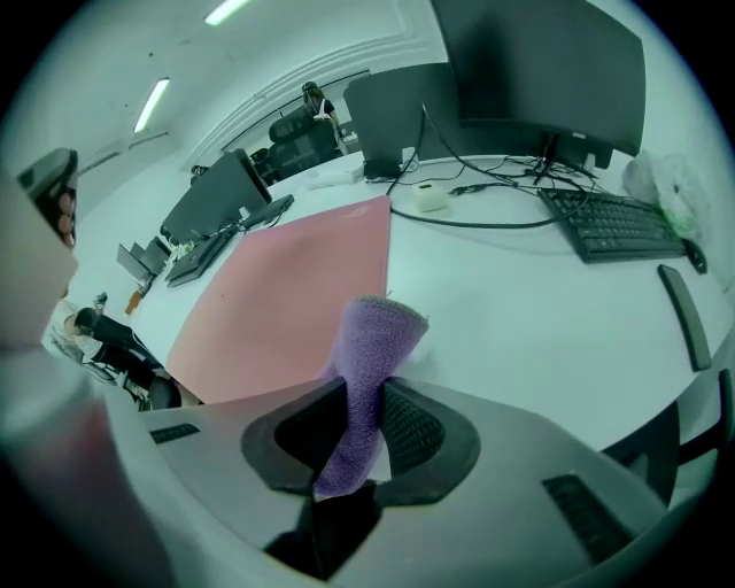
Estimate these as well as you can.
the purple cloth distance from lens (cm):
9.3
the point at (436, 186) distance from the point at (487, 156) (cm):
29.0
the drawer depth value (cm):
drawer not visible
